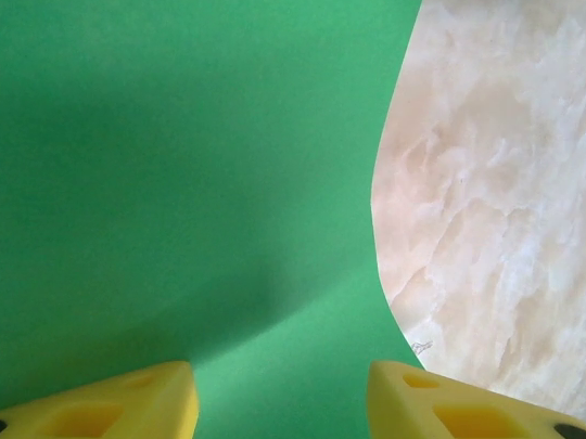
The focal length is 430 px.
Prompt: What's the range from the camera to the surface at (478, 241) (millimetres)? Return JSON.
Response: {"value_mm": 157}

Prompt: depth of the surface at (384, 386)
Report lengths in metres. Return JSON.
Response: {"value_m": 0.081}

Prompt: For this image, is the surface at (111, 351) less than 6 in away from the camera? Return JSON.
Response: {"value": true}

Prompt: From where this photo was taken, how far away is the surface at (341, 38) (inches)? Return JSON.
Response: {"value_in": 3.8}

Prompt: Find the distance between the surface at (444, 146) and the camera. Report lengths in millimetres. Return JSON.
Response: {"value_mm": 131}

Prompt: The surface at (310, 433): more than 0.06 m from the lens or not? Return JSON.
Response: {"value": true}

